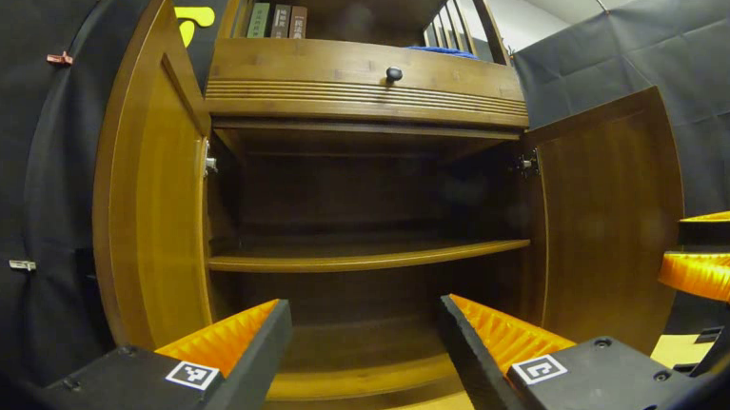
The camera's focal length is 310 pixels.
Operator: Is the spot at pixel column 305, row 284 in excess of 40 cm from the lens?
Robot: yes
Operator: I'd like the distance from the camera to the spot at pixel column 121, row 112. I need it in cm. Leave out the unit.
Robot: 11.2
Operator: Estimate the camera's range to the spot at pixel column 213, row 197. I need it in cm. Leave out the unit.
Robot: 43.3
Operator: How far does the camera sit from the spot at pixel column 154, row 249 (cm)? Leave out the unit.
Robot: 18.0
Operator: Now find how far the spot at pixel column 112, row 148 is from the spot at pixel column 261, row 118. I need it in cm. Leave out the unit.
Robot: 31.8
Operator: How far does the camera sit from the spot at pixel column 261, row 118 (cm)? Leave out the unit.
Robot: 40.6
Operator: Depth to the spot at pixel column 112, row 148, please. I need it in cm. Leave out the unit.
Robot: 11.0
